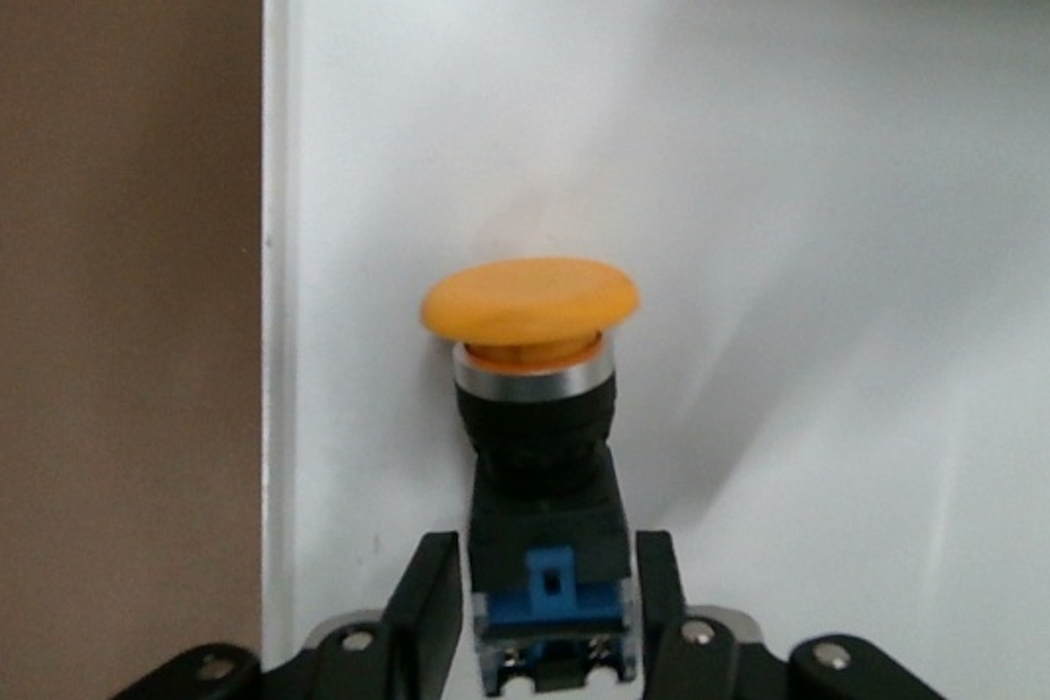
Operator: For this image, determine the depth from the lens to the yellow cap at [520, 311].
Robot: 12.5 centimetres.
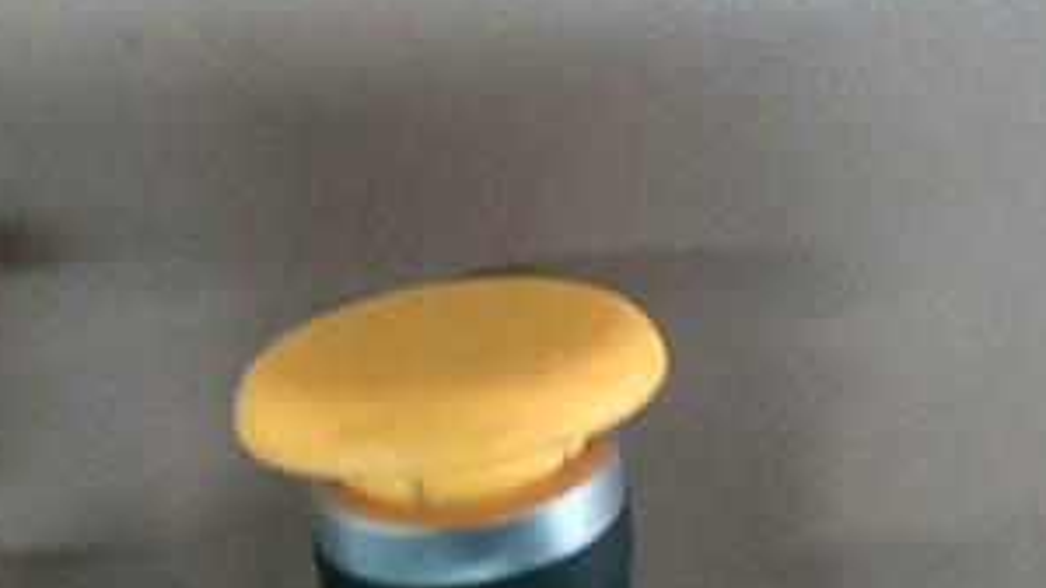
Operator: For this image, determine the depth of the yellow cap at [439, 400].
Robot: 11.6 centimetres.
